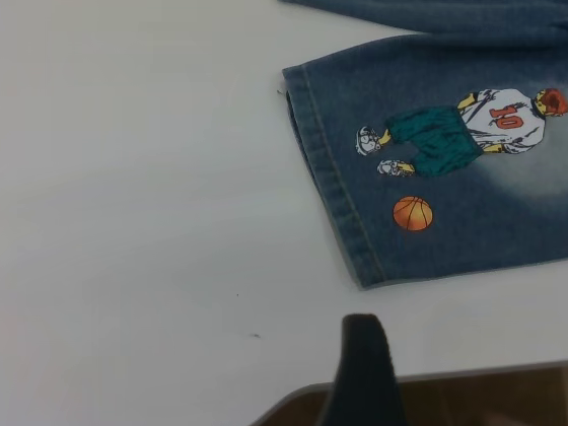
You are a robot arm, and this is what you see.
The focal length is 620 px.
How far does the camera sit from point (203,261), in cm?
About 43.6 centimetres from the camera.

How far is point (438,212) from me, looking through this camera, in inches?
Estimated at 17.6 inches.

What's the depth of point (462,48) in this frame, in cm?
Its depth is about 51.8 centimetres.

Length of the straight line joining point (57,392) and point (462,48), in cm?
The distance is about 40.1 centimetres.

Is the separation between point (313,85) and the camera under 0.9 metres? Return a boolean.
true

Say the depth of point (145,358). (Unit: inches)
15.7 inches from the camera.

